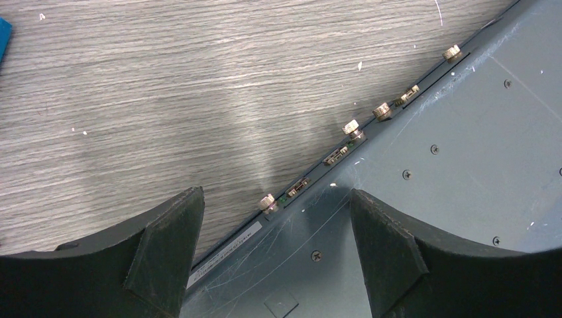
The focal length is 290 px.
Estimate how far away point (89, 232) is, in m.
0.167
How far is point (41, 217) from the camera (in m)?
0.162
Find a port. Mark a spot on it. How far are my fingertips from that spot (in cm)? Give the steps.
Where the fingertips would meet: pixel (276, 194), depth ≈ 14.9 cm
Port: pixel (301, 183), depth ≈ 16.7 cm
Forward = object depth − fingertip depth = 16.7 − 14.9 = 1.8 cm
Right of the fingertips ≈ 1.4 cm
Down from the fingertips ≈ -0.4 cm
Straight-line distance = √(forward² + right² + down²) = √(1.8² + 1.4² + (-0.4)²) = 2.3 cm
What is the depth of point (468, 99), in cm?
17.3
